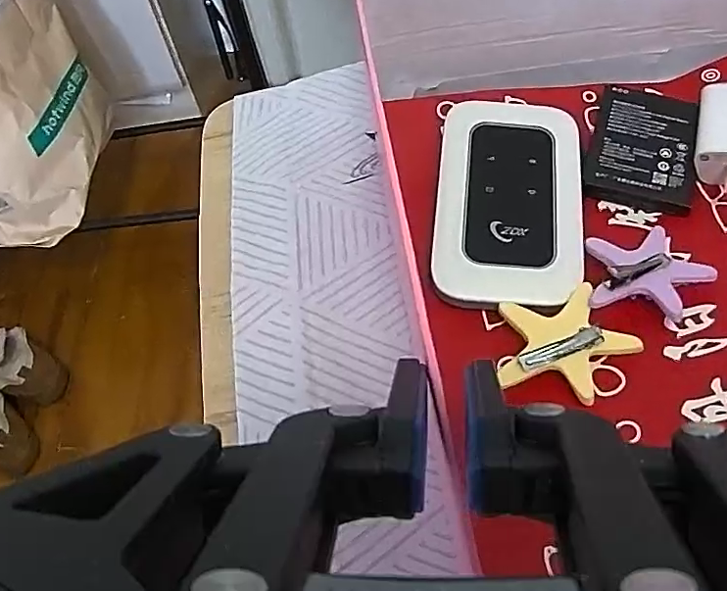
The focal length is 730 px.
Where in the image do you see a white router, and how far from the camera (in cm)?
(505, 215), 28.1 cm

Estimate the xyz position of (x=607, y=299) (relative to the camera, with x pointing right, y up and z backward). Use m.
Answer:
(0.090, -0.002, -0.260)

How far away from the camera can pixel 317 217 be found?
1.048ft

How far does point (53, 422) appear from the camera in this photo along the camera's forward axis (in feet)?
3.488

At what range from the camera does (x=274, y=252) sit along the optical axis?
312 millimetres

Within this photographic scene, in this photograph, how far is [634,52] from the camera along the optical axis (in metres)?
0.323

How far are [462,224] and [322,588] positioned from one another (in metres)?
0.226

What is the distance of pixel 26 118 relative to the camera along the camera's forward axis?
928 mm

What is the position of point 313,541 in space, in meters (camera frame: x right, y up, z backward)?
(-0.006, -0.027, -0.077)

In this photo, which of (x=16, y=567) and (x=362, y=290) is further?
(x=362, y=290)

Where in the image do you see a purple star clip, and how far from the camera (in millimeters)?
(647, 269), 261 millimeters

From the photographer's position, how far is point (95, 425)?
3.452 feet

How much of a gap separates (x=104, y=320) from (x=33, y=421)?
20.9 centimetres

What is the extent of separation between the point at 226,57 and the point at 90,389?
0.676 metres

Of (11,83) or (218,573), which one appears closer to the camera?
(218,573)

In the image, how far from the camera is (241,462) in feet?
0.305

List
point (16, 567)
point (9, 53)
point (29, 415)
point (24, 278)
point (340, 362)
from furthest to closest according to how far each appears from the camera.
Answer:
point (24, 278) → point (29, 415) → point (9, 53) → point (340, 362) → point (16, 567)

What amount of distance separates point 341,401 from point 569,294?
0.304 feet

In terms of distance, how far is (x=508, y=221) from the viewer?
0.279 metres

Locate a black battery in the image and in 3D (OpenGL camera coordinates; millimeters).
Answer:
(642, 153), at (119, 60, -293)

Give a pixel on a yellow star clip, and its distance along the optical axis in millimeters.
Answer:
[566, 347], 246 millimeters
